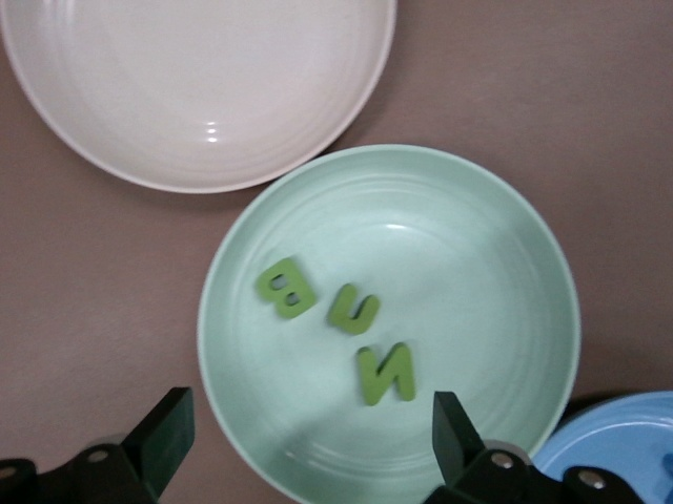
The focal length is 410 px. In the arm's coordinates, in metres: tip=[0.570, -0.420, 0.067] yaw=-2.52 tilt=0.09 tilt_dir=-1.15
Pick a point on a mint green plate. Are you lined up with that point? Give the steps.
Mint green plate: at (412, 225)
Going straight down, the gripper lands at: (319, 366)
Gap right in the picture: about 0.053 m
Gap up in the picture: about 0.079 m
Picture right, in the arm's axes = (cos(yaw), sin(yaw)) = (cos(-2.52), sin(-2.52)) = (-0.813, -0.582)
Picture up, in the arm's axes = (-sin(yaw), cos(yaw)) = (0.582, -0.813)
Move = gap right * picture right + gap up * picture up = 0.053 * (-0.813, -0.582) + 0.079 * (0.582, -0.813) = (0.003, -0.095) m
Target = tip + move = (0.570, -0.420) + (0.003, -0.095) = (0.573, -0.515) m
Length of the move = sqrt(0.003^2 + (-0.095)^2) = 0.095 m
Lined up (within 0.02 m)? 0.095 >= 0.02, so no
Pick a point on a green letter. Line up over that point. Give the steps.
Green letter: at (395, 368)
Going straight down, the gripper lands at: (319, 366)
Gap right in the picture: about 0.042 m
Gap up in the picture: about 0.001 m
Picture right, in the arm's axes = (cos(yaw), sin(yaw)) = (cos(-2.52), sin(-2.52)) = (-0.813, -0.582)
Picture up, in the arm's axes = (-sin(yaw), cos(yaw)) = (0.582, -0.813)
Move = gap right * picture right + gap up * picture up = 0.042 * (-0.813, -0.582) + 0.001 * (0.582, -0.813) = (-0.034, -0.025) m
Target = tip + move = (0.570, -0.420) + (-0.034, -0.025) = (0.536, -0.445) m
Length of the move = sqrt((-0.034)^2 + (-0.025)^2) = 0.042 m
Lined up before the move (within 0.02 m)? 0.042 >= 0.02, so no
